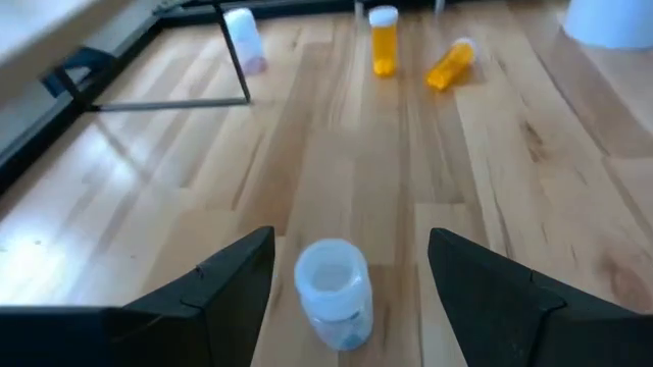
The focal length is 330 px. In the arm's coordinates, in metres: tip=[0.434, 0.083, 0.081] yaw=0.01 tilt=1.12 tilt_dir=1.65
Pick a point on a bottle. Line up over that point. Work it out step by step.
Bottle: at (332, 291)
Going straight down, the gripper lands at: (374, 345)
Offset right in the picture ≈ -0.016 m
Offset up in the picture ≈ 0.007 m
Picture right, in the arm's axes = (cos(yaw), sin(yaw)) = (cos(0.01), sin(0.01)) = (1.000, 0.010)
Picture up, in the arm's axes = (-sin(yaw), cos(yaw)) = (-0.010, 1.000)
Move = offset right × picture right + offset up × picture up = -0.016 × (1.000, 0.010) + 0.007 × (-0.010, 1.000) = (-0.016, 0.007) m
New position = tip + move = (0.434, 0.083) + (-0.016, 0.007) = (0.418, 0.090) m
Distance to move = √((-0.016)² + 0.007²) = 0.017 m
Lined up already (within 0.02 m)? 0.017 < 0.02, so yes
